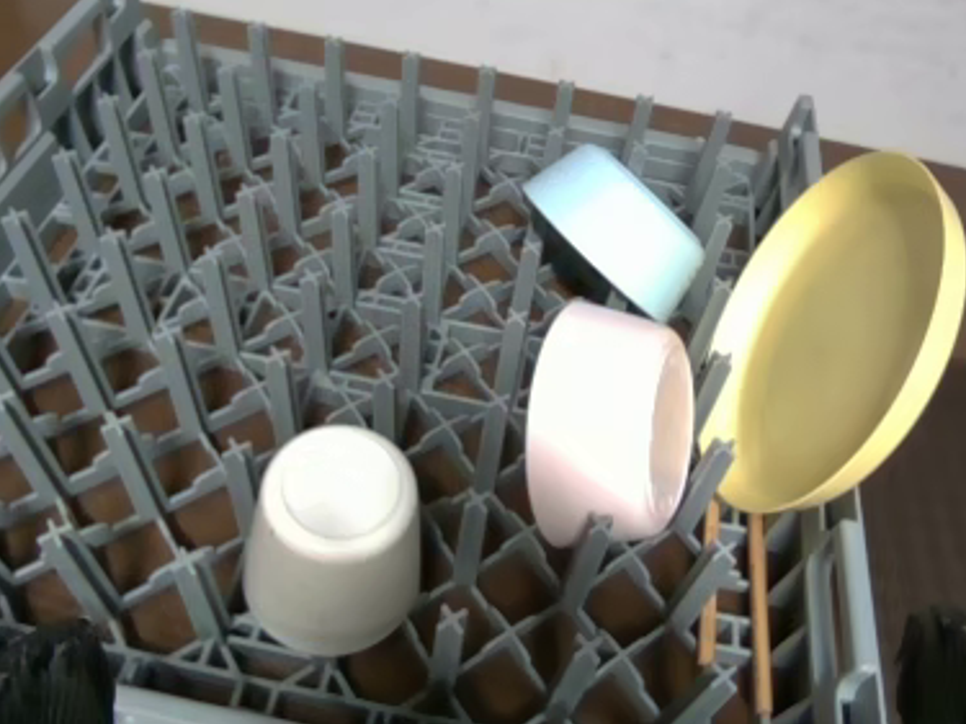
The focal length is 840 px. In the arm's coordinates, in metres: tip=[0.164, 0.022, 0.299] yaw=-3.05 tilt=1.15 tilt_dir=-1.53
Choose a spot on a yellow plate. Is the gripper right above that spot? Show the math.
Yellow plate: pixel (835, 333)
Spot straight below the gripper: below the picture
Error right in the picture ≈ 0.197 m
Error up in the picture ≈ 0.244 m
Picture right, in the arm's axes = (cos(yaw), sin(yaw)) = (cos(-3.05), sin(-3.05)) = (-0.996, -0.091)
Picture up, in the arm's axes = (-sin(yaw), cos(yaw)) = (0.091, -0.996)
Move = error right × picture right + error up × picture up = 0.197 × (-0.996, -0.091) + 0.244 × (0.091, -0.996) = (-0.174, -0.261) m
Target = tip + move = (0.164, 0.022) + (-0.174, -0.261) = (-0.010, -0.239) m
Distance to move = √((-0.174)² + (-0.261)²) = 0.314 m
Lined up (within 0.02 m)? 0.314 ≥ 0.02, so no
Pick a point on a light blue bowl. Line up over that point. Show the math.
Light blue bowl: pixel (588, 194)
Spot straight below the gripper: below the picture
Error right in the picture ≈ 0.074 m
Error up in the picture ≈ 0.321 m
Picture right, in the arm's axes = (cos(yaw), sin(yaw)) = (cos(-3.05), sin(-3.05)) = (-0.996, -0.091)
Picture up, in the arm's axes = (-sin(yaw), cos(yaw)) = (0.091, -0.996)
Move = error right × picture right + error up × picture up = 0.074 × (-0.996, -0.091) + 0.321 × (0.091, -0.996) = (-0.044, -0.326) m
Target = tip + move = (0.164, 0.022) + (-0.044, -0.326) = (0.120, -0.304) m
Distance to move = √((-0.044)² + (-0.326)²) = 0.329 m
Lined up before the move (within 0.02 m)? 0.329 ≥ 0.02, so no
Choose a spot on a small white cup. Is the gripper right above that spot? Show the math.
Small white cup: pixel (331, 552)
Spot straight below the gripper: below the picture
Error right in the picture ≈ -0.035 m
Error up in the picture ≈ 0.101 m
Picture right, in the arm's axes = (cos(yaw), sin(yaw)) = (cos(-3.05), sin(-3.05)) = (-0.996, -0.091)
Picture up, in the arm's axes = (-sin(yaw), cos(yaw)) = (0.091, -0.996)
Move = error right × picture right + error up × picture up = -0.035 × (-0.996, -0.091) + 0.101 × (0.091, -0.996) = (0.044, -0.097) m
Target = tip + move = (0.164, 0.022) + (0.044, -0.097) = (0.208, -0.075) m
Distance to move = √(0.044² + (-0.097)²) = 0.107 m
Lined up (within 0.02 m)? 0.107 ≥ 0.02, so no
